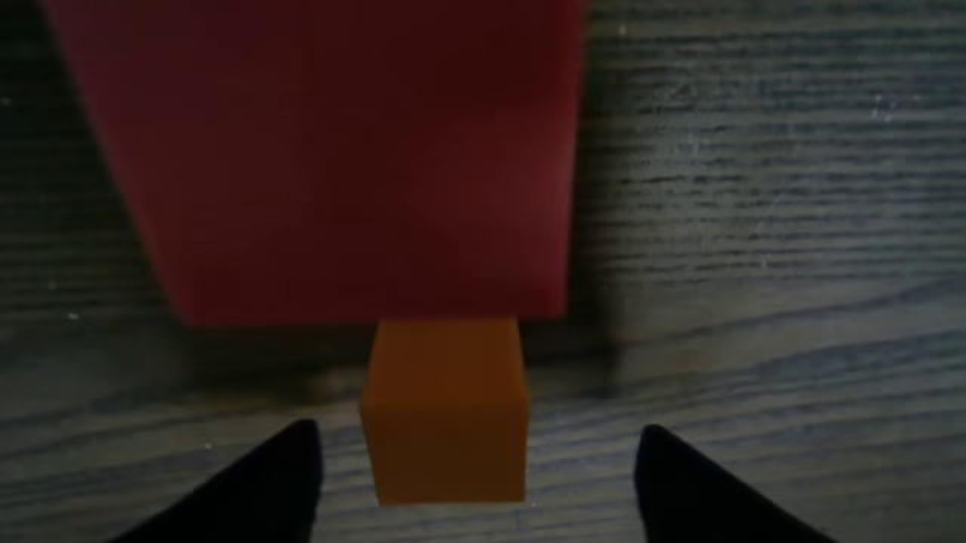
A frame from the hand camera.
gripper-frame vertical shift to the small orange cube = 2.7 centimeters up
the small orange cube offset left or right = 0.3 centimeters to the left
